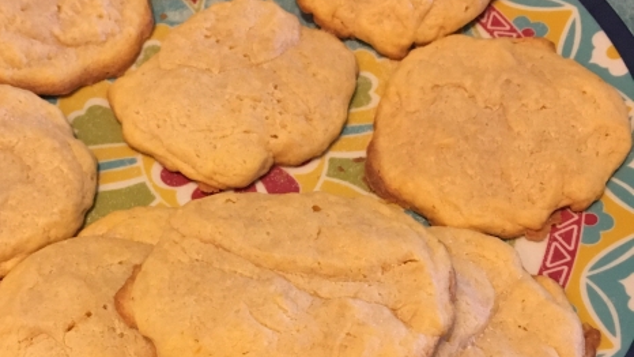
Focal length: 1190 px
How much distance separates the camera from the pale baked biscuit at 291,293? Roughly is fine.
Around 34 cm.
